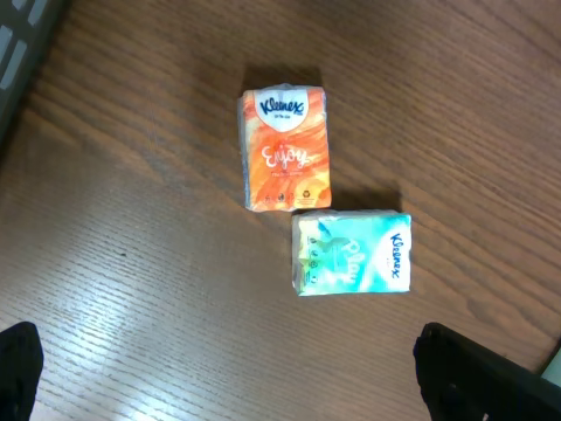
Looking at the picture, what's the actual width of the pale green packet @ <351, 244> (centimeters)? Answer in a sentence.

To fit around the pale green packet @ <351, 244>, the fingers should spread 5 cm.

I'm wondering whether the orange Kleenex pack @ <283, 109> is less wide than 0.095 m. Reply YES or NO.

YES.

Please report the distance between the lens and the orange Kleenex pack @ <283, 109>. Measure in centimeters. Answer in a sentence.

The orange Kleenex pack @ <283, 109> has a depth from the camera of 23 cm.

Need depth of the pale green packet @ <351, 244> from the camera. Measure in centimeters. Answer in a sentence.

The pale green packet @ <351, 244> lies at roughly 24 cm from the camera.

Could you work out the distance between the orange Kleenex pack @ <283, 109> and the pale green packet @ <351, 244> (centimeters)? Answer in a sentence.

The straight-line distance between the orange Kleenex pack @ <283, 109> and the pale green packet @ <351, 244> is 9 cm.

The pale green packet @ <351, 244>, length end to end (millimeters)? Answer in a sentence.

The true length of the pale green packet @ <351, 244>, not its pixel size, is 73 mm.

